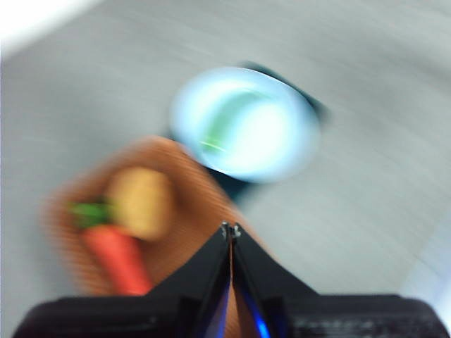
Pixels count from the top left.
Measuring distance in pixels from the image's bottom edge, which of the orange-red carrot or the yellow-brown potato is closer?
The orange-red carrot
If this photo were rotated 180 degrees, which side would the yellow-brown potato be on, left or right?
Right
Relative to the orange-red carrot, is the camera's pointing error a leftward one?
No
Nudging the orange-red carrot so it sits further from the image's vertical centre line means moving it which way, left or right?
Left
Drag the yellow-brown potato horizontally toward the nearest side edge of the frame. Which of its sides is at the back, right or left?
Right
